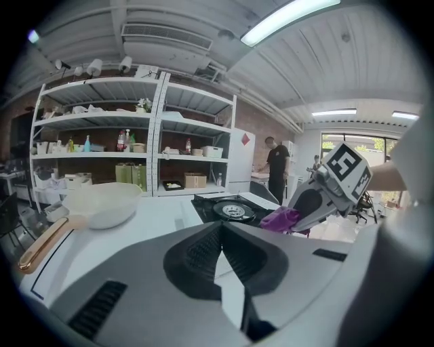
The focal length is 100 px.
Please compare the stove seen at (229, 208) and the surface at (194, 108) and say which is nearer to the camera.
Answer: Pretty sure it's the stove seen at (229, 208).
What's the distance to the surface at (236, 93) from the camera position (m)? No need to be exact.
Answer: That's 1.8 m.
Give the depth of the surface at (164, 123) relative to the camera. Answer in m. No need to be exact.
Answer: It's 1.2 m away.
Estimate the camera's range to the surface at (143, 135). Answer in m. No need to be exact.
Answer: It's roughly 1.3 m from the lens.
What distance is the surface at (259, 131) from the camera at (m)? No need to be exact.
Answer: Depth: 2.6 m.
